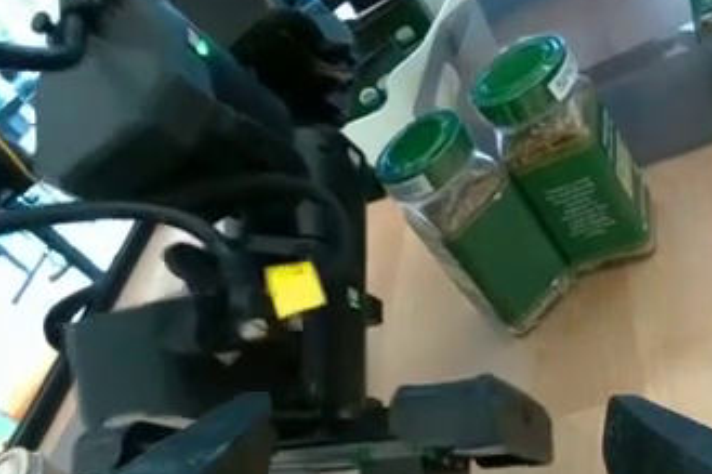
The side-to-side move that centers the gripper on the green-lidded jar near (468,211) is 3.5 cm right.
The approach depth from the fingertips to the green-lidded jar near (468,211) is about 20.2 cm.
